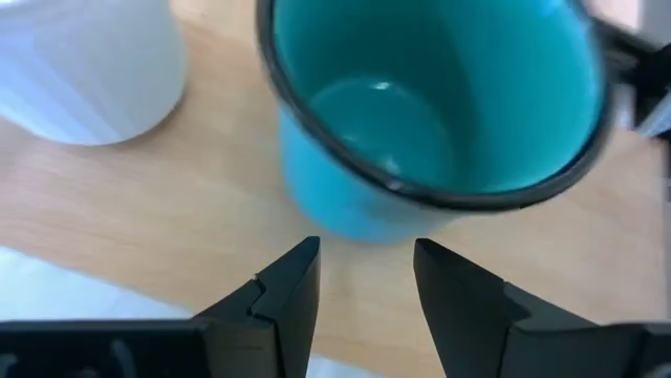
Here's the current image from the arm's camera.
Query: From the wrist camera, does the teal mug at column 431, row 105 show up left or right of the gripper? Tell me briefly.
Result: Should be right.
Query: Going 16 centimetres along the direction the fingers point: short of the teal mug at column 431, row 105 still? Answer yes or no.
Result: No.
Query: Would the jaws have to travel up or down in the wrist-cam image to be aimed directly at the teal mug at column 431, row 105? Tell me briefly.
Result: The gripper should go up.
